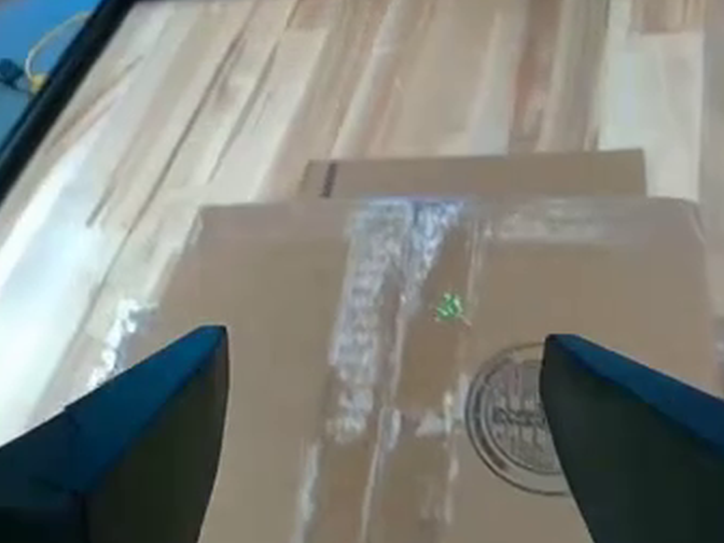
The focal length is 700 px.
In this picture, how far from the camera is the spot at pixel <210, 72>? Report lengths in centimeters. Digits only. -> 55.5
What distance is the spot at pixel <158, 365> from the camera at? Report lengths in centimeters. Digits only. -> 8.9
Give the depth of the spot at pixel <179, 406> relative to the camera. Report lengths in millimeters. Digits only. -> 82
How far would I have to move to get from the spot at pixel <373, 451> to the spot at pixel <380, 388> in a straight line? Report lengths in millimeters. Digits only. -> 22
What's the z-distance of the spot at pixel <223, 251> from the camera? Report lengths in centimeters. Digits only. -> 29.7
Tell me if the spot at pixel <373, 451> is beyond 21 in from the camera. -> no
